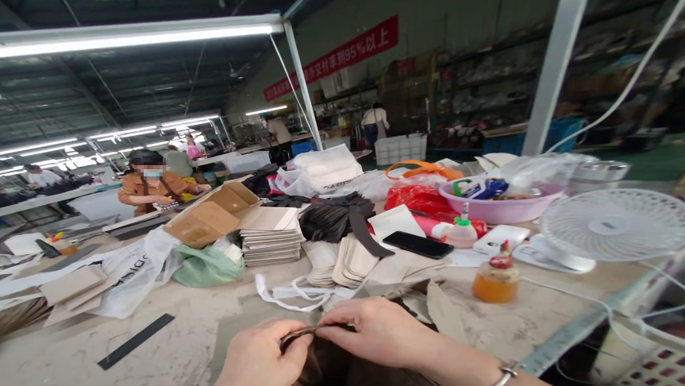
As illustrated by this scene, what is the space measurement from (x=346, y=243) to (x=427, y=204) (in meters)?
0.32

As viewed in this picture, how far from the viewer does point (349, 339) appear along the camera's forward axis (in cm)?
22.0

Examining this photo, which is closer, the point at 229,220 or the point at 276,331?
the point at 276,331

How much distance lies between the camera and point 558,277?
54.9cm

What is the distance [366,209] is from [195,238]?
0.55 metres

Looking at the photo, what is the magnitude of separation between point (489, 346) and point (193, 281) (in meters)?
0.68

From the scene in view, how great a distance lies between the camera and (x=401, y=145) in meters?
4.53

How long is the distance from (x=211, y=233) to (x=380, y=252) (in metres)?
0.48

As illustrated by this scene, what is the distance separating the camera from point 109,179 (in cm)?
357.6

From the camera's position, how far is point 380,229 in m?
0.83

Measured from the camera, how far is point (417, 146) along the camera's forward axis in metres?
4.33

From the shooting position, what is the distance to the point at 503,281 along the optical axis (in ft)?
1.46

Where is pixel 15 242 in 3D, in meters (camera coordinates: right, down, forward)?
(-1.645, 0.300, 0.922)

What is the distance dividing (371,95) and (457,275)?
6.63m

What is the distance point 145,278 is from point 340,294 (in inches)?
21.82

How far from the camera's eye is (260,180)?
1.54 meters

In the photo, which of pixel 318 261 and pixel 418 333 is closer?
pixel 418 333

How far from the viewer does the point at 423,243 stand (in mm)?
695

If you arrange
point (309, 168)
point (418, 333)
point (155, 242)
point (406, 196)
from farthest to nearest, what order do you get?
1. point (309, 168)
2. point (406, 196)
3. point (155, 242)
4. point (418, 333)

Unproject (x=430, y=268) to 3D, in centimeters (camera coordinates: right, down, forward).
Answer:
(20.3, 23.6, 58.3)

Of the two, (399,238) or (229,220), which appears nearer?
(229,220)

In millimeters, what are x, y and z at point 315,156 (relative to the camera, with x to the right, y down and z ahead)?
(-140, -223, 1268)

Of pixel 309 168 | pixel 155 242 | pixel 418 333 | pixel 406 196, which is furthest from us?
pixel 309 168
